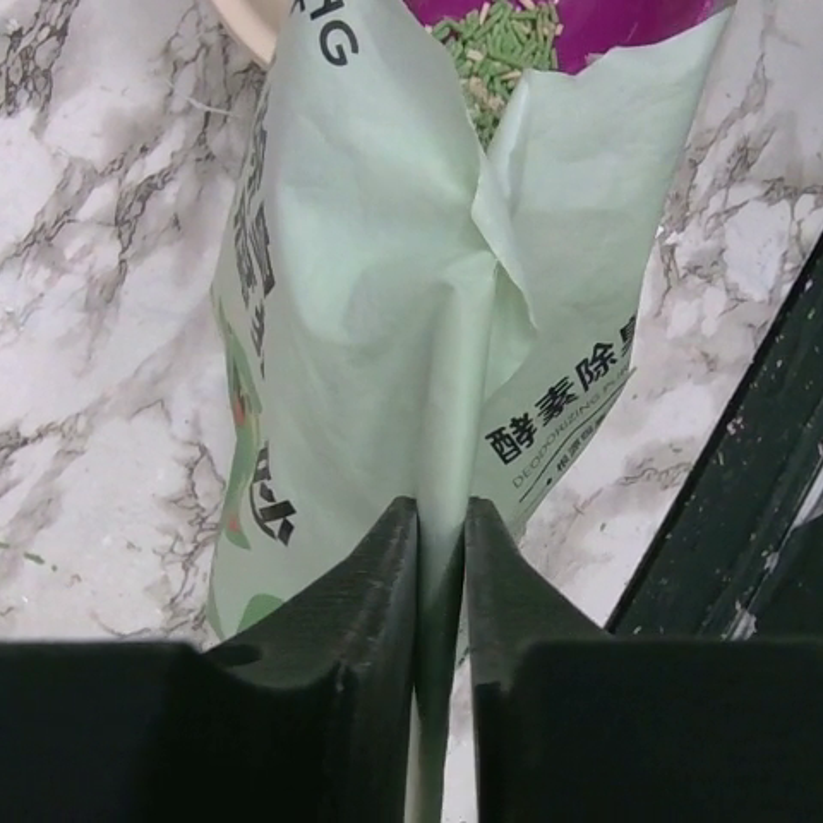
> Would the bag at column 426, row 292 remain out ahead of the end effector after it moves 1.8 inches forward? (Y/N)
N
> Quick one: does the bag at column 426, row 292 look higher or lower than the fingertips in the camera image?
higher
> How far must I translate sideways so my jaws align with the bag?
0.1 inches to the left
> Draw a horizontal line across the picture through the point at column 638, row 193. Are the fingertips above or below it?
below
